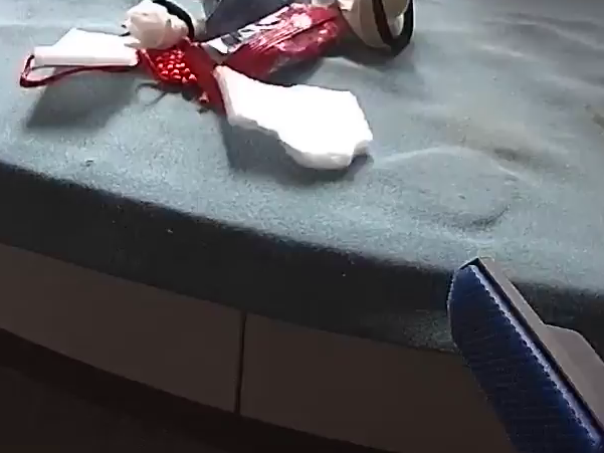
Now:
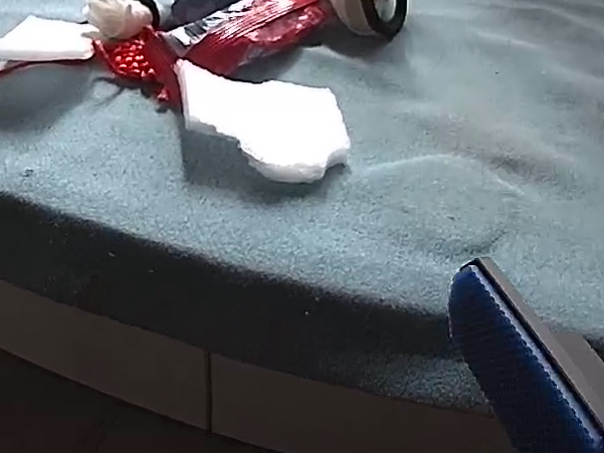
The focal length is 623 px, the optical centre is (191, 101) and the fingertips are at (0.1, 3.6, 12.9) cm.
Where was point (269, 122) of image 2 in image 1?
[301, 118]
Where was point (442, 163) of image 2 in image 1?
[451, 154]
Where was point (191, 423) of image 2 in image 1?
[218, 407]
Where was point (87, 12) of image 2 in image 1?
[129, 25]
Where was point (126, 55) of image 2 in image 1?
[167, 63]
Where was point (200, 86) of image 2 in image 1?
[239, 88]
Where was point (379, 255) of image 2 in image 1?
[402, 227]
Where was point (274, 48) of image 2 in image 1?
[299, 58]
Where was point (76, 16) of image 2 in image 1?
[117, 29]
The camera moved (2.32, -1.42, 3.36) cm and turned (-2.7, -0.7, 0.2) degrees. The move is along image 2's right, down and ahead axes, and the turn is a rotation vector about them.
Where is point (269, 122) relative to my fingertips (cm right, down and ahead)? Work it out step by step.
In image 1: (301, 118)
Lens distortion: small
With the camera's turn undone = (301, 118) rotated by (2.7, 0.7, -0.2) degrees = (309, 88)
Parallax in x = 309 - 269 = 40 px
Pixels from centre = 309 - 191 = 118 px
Depth = (focal length · move right - pixels from centre · move ahead) / parallax = (623 · 2.32 - 118 · 3.36) / 40 = (1445.36 - 396.48) / 40 = 1048.88 / 40 = 26.2 cm
Right of the camera = (x - centre x) · depth / focal length = (269 - 191) · 26.2 / 623 = 3.3 cm
Down from the camera = (y - centre y) · depth / focal length = (122 - 101) · 26.2 / 623 = 0.9 cm
From the fingertips = (right, down, depth) - fingertips = (3.3, 0.9, 26.2) - (0.1, 3.6, 12.9) = (3.2, -2.7, 13.3) cm
Would the fingertips close on that exact spot? no
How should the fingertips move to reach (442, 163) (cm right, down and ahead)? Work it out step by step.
In image 1: (451, 154)
Lens distortion: large, but it mostly cancels out here
With the camera's turn undone = (451, 154) rotated by (2.7, 0.7, -0.2) degrees = (459, 124)
Parallax in y = 124 - 163 = -39 px
Pixels from centre = 124 - 101 = 23 px
Depth = (focal length · move down - pixels from centre · move ahead) / parallax = (623 · (-1.42) - 23 · 3.36) / (-39) = (-884.66 - 77.28) / (-39) = -961.94 / (-39) = 24.7 cm
Right of the camera ≈ 10.6 cm
Down from the camera ≈ 2.6 cm
From the fingertips = (right, down, depth) - fingertips = (10.6, 2.6, 24.7) - (0.1, 3.6, 12.9) = (10.5, -1.0, 11.8) cm
Would the fingertips close on that exact spot? no
